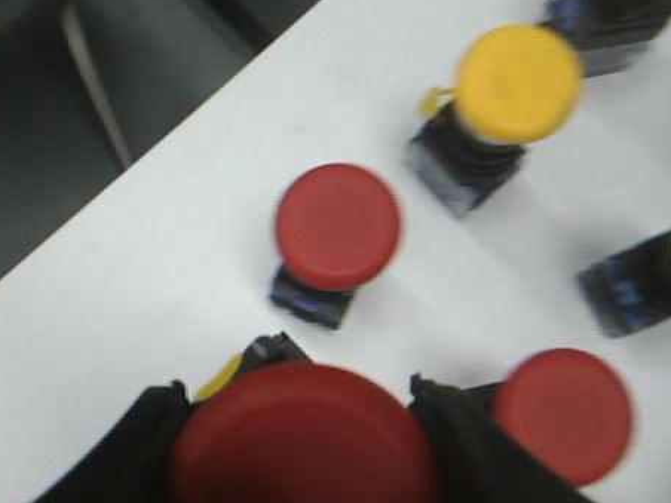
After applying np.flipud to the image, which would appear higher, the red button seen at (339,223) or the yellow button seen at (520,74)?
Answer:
the red button
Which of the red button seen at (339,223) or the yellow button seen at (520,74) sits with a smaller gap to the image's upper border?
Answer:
the yellow button
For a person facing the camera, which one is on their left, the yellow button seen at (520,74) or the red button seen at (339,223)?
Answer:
the yellow button
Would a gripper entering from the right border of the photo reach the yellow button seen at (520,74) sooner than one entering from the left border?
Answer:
yes
